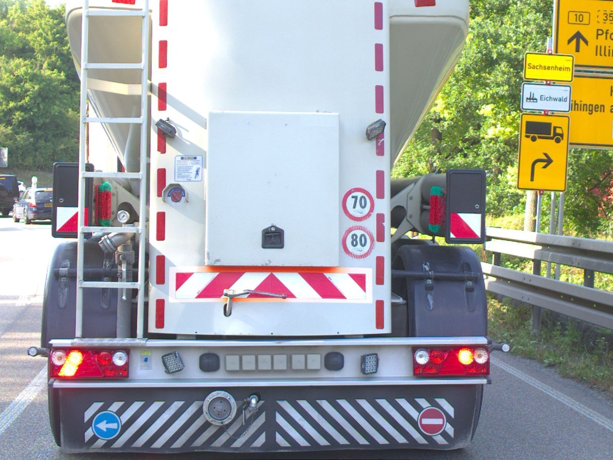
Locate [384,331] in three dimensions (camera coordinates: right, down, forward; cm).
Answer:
(43, 56, 732)

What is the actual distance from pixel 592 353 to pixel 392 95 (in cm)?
584

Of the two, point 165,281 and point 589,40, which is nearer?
point 165,281

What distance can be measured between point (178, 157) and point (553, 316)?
7.34m

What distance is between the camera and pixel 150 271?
718 centimetres

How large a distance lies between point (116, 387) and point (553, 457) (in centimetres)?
259

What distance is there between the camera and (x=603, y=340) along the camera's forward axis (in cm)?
1241

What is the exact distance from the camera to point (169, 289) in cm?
719

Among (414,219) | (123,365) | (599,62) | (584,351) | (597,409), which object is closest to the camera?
(123,365)

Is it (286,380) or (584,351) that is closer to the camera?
(286,380)

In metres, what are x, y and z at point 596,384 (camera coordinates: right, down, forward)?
(2.36, 1.25, 10.69)

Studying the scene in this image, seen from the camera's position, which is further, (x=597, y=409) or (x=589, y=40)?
(x=589, y=40)

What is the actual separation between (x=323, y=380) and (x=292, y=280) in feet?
1.90

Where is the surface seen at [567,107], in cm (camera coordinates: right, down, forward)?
(304, -142, 1526)

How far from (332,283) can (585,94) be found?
29.6 feet

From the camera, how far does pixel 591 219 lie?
31.4m

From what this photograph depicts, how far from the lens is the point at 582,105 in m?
17.0

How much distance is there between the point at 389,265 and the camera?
7.27 m

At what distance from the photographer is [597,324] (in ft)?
38.1

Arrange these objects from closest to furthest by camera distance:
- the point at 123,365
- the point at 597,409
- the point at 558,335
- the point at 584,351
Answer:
the point at 123,365
the point at 597,409
the point at 584,351
the point at 558,335

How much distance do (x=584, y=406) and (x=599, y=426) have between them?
2.57ft

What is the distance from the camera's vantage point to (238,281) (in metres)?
7.14

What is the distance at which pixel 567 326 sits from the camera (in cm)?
1361
